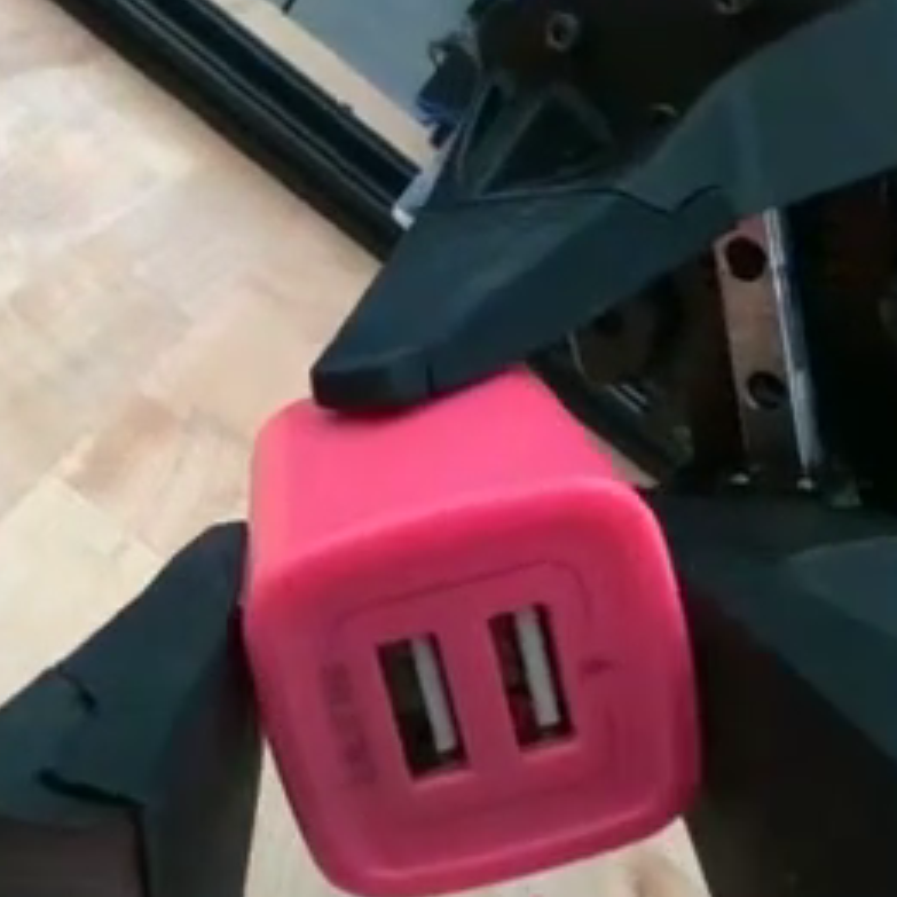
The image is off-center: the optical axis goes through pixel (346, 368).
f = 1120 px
Provide the 3D position vector of the little charger plug in the camera's frame, axes x right, y down, z forward, in inches.
(0.3, 0.7, 3.2)
